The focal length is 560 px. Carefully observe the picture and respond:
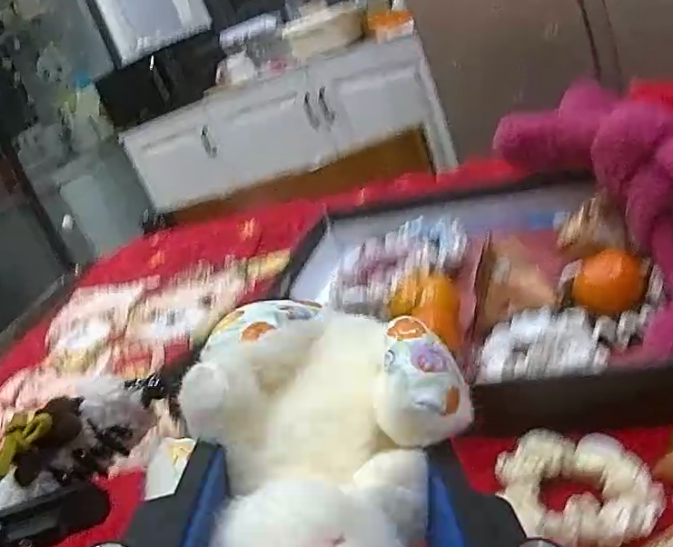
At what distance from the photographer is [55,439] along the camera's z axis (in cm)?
17.6

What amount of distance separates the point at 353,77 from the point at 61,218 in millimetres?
1226

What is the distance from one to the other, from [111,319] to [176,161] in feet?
5.61

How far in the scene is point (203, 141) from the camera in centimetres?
203.4

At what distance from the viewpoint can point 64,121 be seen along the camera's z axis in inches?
80.59

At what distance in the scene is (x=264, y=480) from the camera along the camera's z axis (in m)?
0.11

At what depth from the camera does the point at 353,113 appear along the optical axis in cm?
179.5

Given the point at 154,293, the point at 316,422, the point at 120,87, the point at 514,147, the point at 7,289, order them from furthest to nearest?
the point at 120,87, the point at 7,289, the point at 154,293, the point at 514,147, the point at 316,422

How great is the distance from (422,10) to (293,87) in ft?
2.40

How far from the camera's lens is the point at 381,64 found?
1684mm

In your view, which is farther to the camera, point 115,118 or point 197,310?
point 115,118

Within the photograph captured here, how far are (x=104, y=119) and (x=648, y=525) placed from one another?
2.48 metres

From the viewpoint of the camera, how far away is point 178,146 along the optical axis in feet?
6.83

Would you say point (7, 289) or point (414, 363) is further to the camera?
point (7, 289)

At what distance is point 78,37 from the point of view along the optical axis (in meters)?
2.16

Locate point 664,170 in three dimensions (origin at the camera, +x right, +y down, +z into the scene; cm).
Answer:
(16.7, -5.4, 24.7)

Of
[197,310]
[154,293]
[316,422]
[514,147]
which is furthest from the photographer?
[154,293]

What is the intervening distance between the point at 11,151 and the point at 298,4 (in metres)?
1.27

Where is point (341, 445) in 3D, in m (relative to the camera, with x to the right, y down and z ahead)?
(0.001, 0.034, 0.108)

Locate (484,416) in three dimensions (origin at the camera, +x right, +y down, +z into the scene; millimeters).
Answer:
(67, 64, 241)

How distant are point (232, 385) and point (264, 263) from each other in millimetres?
404

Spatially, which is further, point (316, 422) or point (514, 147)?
point (514, 147)

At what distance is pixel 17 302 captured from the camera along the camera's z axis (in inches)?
71.37
